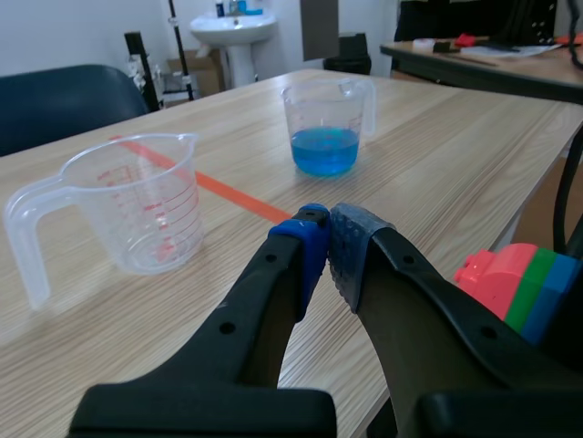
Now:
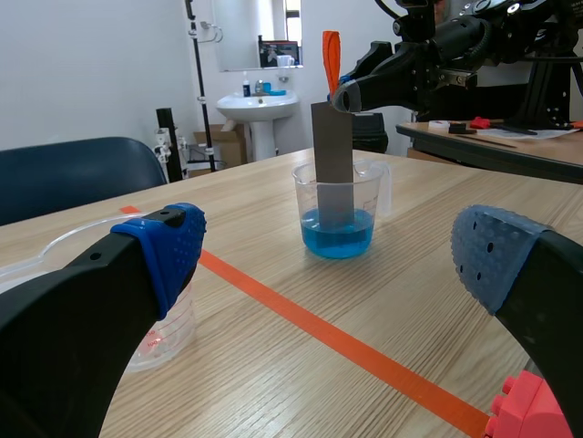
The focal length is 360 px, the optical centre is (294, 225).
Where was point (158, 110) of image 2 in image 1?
[126, 35]
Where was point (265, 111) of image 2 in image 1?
[242, 34]
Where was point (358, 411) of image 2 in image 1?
hidden
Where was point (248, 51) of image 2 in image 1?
out of view
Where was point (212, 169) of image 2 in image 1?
[191, 99]
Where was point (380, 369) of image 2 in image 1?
hidden
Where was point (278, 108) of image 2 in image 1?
[255, 29]
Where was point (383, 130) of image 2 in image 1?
[366, 52]
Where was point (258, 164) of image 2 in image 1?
[241, 90]
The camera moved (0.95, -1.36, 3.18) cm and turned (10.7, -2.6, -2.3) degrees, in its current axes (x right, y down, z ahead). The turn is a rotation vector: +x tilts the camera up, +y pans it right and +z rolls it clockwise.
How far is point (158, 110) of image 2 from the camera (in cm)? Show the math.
In image 1: (126, 35)
Lens distortion: small
Without the rotation = (126, 35) rotated by (-10.7, 2.6, 2.3) degrees = (163, 111)
Shift in x = 163 - 158 = 5 px, too small to triangulate
Estimated depth: about 180.8 cm
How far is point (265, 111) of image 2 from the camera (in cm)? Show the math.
In image 1: (242, 34)
Lens distortion: small
Without the rotation = (242, 34) rotated by (-10.7, 2.6, 2.3) degrees = (268, 112)
Shift in x = 268 - 265 = 3 px, too small to triangulate
Estimated depth: about 235.6 cm
